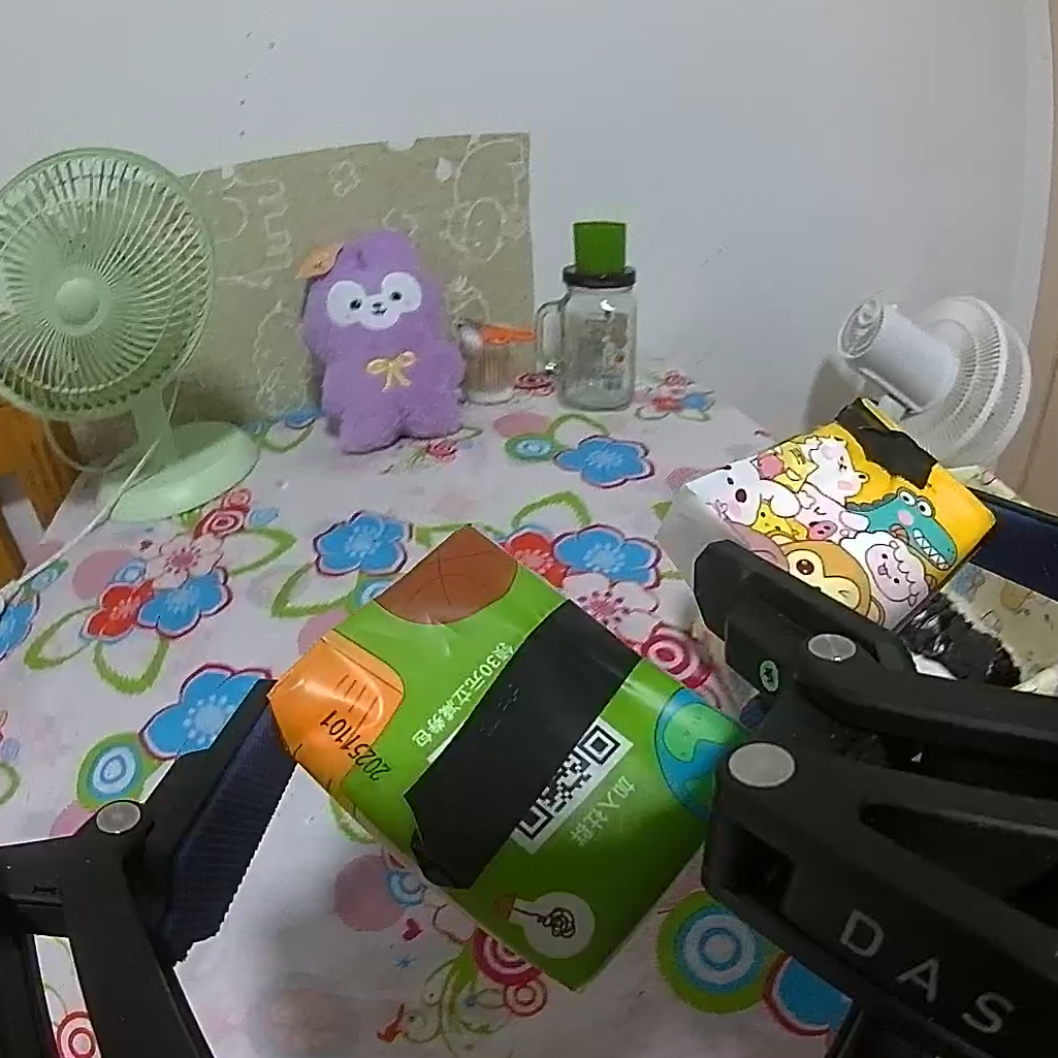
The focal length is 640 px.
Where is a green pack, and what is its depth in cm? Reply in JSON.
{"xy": [437, 707], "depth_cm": 10.3}
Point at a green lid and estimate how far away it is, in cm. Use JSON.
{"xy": [598, 242], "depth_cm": 56.0}
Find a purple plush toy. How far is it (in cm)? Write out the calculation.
Pixel: (374, 320)
Opposite edges: (318, 357), (443, 325)
Span in pixels = √((443 - 318)² + (357 - 325)²) = 129 px
Real span ≈ 12.4 cm
Distance = focal length × real span / span in pixels = 640 × 12.4 / 129 = 61.5 cm
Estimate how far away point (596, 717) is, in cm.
9.9
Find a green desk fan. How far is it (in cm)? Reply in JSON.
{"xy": [87, 260], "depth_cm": 35.1}
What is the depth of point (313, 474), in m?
0.557
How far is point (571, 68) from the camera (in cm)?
57.5
